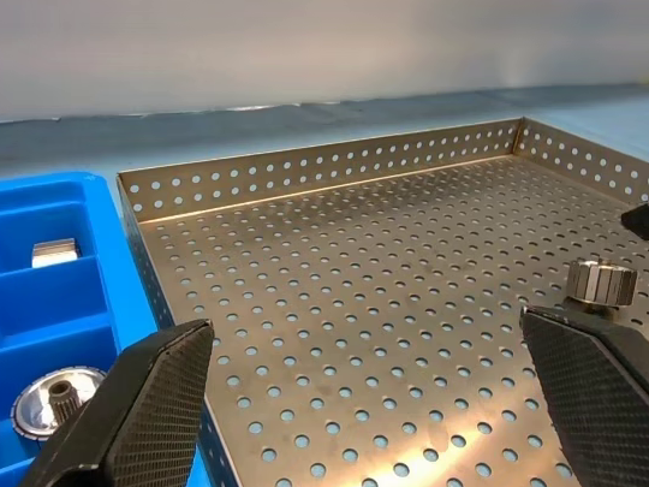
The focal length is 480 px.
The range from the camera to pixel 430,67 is 686 mm.
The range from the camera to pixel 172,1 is 510 mm.
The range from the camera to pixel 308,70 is 613 mm.
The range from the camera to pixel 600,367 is 75 mm.
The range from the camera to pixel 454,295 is 298 mm.
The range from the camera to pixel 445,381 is 239 mm.
